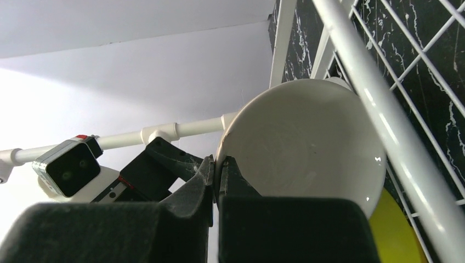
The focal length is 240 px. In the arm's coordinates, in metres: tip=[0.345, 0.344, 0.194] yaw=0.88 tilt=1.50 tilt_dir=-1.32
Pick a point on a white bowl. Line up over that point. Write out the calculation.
White bowl: pixel (301, 141)
Spot straight below the gripper: (374, 142)
Gap right in the image ≈ -0.001 m
Gap up in the image ≈ -0.018 m
Image right, in the arm's axes = (cos(yaw), sin(yaw)) = (cos(0.88), sin(0.88)) = (0.637, 0.771)
Image up, in the arm's axes = (-sin(yaw), cos(yaw)) = (-0.771, 0.637)
Move = gap right × image right + gap up × image up = -0.001 × (0.637, 0.771) + (-0.018) × (-0.771, 0.637) = (0.013, -0.012) m
Target = tip + move = (0.345, 0.344) + (0.013, -0.012) = (0.358, 0.332) m
Distance to move = √(0.013² + (-0.012)²) = 0.018 m
Lined up before moving (within 0.02 m)? 0.018 < 0.02, so yes
